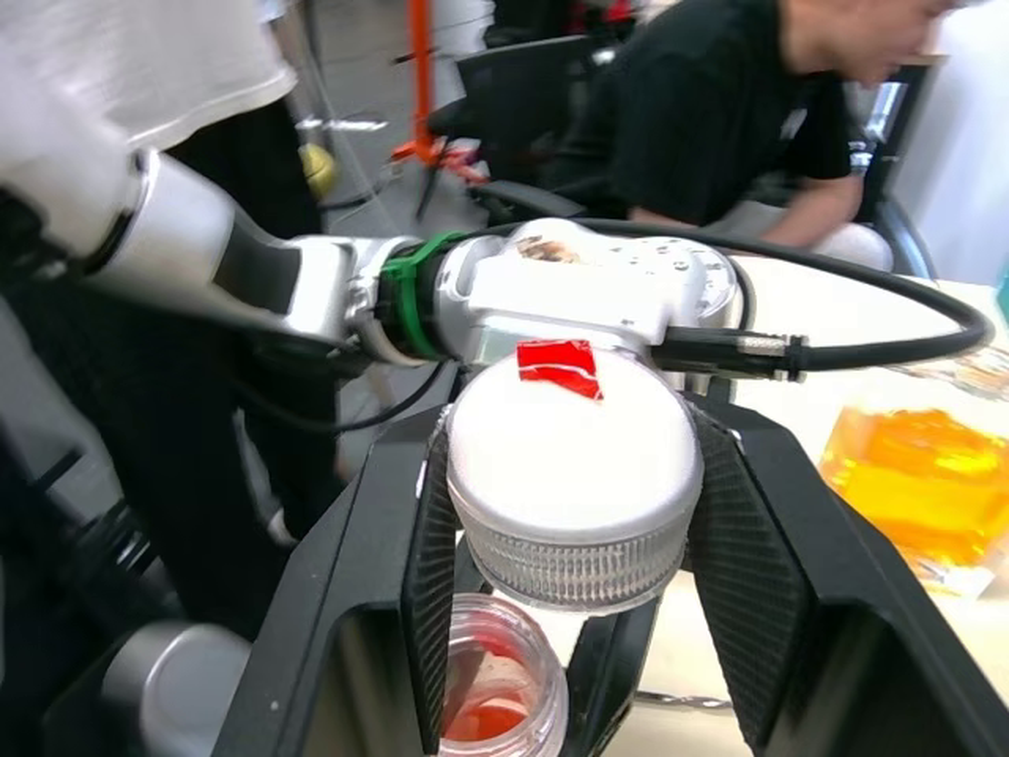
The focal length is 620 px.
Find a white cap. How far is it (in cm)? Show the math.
Location: (576, 489)
Opposite edges: (448, 481), (700, 481)
Size in the image = 700 − 448 = 252 px
Actual size ≈ 3.2 cm
Depth = focal length × actual size / size in the image = 620 × 3.2 / 252 = 7.9 cm
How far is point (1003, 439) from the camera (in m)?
0.290
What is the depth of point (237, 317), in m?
0.302
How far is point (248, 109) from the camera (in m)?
0.718
